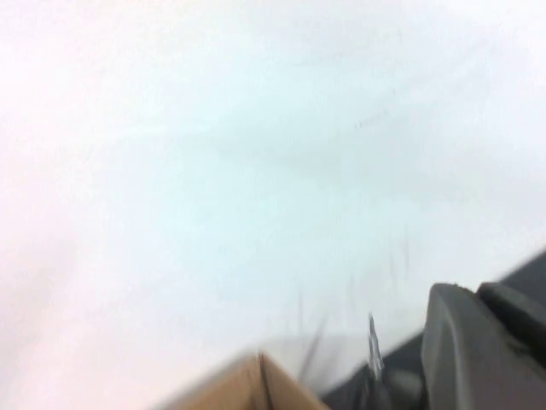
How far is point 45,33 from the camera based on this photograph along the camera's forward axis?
1.009ft

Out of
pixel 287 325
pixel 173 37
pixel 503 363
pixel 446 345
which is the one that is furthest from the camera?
pixel 287 325

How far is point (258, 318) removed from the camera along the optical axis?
432 mm

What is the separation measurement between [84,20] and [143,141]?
0.260ft

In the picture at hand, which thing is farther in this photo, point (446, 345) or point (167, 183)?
point (167, 183)

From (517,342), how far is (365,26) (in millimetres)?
354

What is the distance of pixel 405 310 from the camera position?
0.541 metres

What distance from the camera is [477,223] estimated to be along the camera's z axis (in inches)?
21.65

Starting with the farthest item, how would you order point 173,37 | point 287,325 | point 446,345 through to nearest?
1. point 287,325
2. point 173,37
3. point 446,345

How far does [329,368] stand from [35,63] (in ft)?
1.218

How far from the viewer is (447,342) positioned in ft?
0.318

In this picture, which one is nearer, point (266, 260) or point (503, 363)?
point (503, 363)

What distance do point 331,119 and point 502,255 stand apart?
1.009ft

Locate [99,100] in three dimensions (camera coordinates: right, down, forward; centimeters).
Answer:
(-10.6, -6.9, 32.2)

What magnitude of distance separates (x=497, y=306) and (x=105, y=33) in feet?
0.960

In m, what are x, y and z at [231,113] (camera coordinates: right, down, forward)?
(-0.027, -0.069, 0.360)

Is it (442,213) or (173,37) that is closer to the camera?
(173,37)

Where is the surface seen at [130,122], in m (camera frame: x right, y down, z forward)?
(-0.089, -0.057, 0.330)

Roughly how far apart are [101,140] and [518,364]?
0.295 meters

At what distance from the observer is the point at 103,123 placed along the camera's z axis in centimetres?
32.4

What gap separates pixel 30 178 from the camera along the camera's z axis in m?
0.312

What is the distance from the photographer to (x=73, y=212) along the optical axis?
323 millimetres

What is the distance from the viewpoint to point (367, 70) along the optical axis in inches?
16.00
